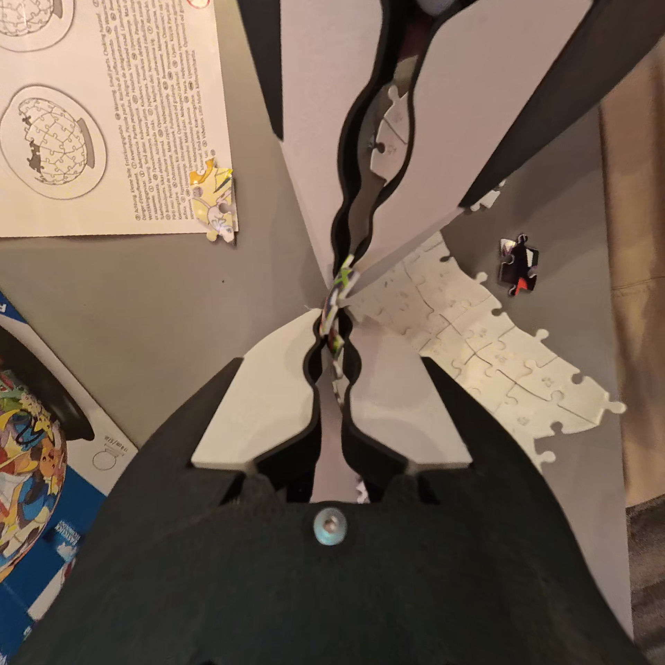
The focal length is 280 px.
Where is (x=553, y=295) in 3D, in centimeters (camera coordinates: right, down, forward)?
(15.6, -2.6, 19.7)

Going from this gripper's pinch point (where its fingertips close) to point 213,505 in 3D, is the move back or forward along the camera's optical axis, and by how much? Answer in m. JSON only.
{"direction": "back", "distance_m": 0.087}

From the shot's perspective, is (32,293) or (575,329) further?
(575,329)

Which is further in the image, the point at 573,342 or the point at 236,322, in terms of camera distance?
the point at 573,342

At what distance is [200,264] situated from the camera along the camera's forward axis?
0.17m

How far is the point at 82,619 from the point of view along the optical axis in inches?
1.54

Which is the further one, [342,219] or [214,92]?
[214,92]

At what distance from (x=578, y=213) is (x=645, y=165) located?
69 millimetres

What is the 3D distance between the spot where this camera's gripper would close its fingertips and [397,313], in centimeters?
5.0

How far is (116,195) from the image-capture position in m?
0.15

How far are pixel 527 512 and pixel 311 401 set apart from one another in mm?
52

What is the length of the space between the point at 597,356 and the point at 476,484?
231 mm

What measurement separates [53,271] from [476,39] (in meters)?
0.21

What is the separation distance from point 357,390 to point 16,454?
0.529 ft

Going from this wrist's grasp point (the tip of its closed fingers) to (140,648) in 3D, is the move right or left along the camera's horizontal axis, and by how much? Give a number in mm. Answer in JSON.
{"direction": "left", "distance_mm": 26}

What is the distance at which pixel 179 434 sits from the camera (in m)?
0.07

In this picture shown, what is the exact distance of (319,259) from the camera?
11.7 cm

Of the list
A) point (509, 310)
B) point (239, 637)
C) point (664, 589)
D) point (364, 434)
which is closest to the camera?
point (239, 637)

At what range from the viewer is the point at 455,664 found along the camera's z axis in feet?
0.12

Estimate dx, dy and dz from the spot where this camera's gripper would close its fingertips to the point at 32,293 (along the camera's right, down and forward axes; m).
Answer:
(-0.171, -0.012, 0.016)

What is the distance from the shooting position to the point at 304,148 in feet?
0.28

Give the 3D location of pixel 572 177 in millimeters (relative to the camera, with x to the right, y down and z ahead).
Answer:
(155, -100, 180)

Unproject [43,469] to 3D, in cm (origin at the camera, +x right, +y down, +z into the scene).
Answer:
(-13.7, 6.5, 13.2)

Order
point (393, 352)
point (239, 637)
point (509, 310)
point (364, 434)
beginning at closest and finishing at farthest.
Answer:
point (239, 637) < point (364, 434) < point (393, 352) < point (509, 310)

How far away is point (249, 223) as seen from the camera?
0.16 meters

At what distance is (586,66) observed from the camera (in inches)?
2.17

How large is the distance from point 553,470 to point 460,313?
17.6cm
